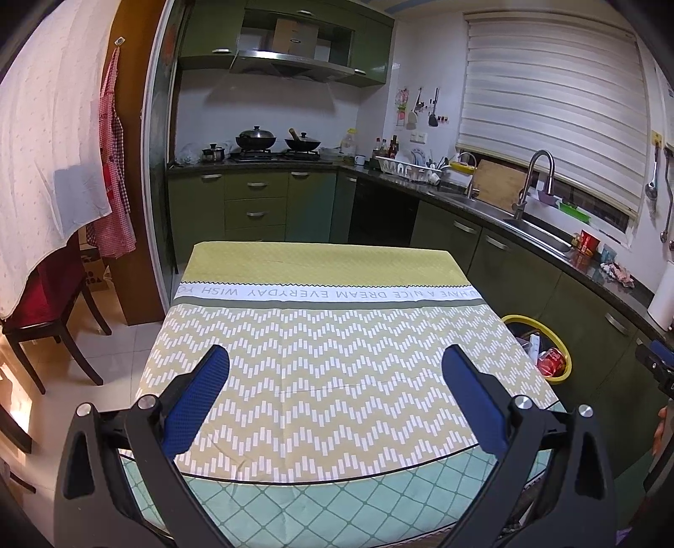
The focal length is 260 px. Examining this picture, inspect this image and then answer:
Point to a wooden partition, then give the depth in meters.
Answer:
(135, 169), 0.838 meters

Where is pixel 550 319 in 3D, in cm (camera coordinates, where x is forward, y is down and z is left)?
(73.2, 16.8, -83.6)

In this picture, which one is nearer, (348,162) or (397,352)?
(397,352)

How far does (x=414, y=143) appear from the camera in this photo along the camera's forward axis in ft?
6.19

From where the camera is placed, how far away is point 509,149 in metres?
1.26

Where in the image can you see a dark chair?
(46,304)

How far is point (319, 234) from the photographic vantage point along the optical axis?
2.15 m

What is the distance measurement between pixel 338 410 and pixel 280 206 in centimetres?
178.8

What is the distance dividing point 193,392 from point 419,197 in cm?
138.7

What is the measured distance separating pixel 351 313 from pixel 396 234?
1.16 m

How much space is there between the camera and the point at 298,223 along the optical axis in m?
2.01

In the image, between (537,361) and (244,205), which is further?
(244,205)

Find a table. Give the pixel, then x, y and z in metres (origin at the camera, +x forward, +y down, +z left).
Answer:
(320, 363), at (0.329, 0.114, 0.018)

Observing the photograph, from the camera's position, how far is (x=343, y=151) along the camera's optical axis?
95.30 inches

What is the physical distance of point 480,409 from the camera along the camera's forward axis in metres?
0.07

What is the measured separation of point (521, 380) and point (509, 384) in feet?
0.10

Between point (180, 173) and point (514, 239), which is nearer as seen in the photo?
point (514, 239)

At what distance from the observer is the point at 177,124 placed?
1597 mm

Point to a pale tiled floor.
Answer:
[114, 358]

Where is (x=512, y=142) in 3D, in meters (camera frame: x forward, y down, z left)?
(1.226, -0.871, -1.160)

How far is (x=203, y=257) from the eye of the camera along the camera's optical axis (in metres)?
0.51
